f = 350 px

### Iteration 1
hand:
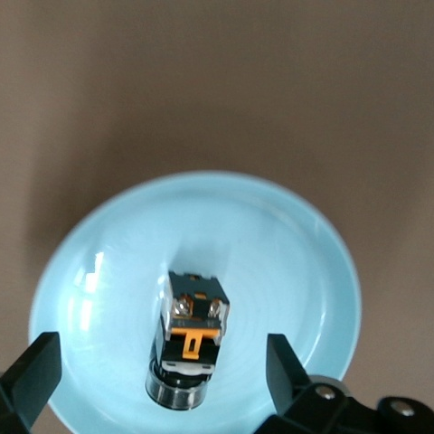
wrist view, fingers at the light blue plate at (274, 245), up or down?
Up.
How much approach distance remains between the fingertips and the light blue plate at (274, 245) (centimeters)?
3.5 cm.
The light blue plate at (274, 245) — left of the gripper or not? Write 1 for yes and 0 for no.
0
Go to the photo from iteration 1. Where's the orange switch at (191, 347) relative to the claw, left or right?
Right.

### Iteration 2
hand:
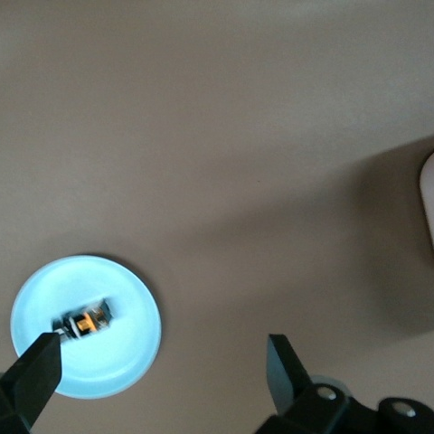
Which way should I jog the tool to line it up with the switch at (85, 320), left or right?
Left.

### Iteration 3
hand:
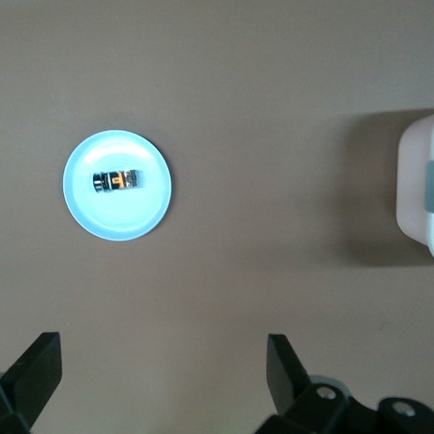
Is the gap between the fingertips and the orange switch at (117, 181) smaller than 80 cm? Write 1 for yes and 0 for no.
1
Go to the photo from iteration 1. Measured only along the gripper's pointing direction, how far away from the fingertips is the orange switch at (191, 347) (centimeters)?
0.7 cm.
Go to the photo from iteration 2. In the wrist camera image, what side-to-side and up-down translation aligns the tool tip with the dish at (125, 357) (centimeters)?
Left by 6.9 cm / down by 14.0 cm.
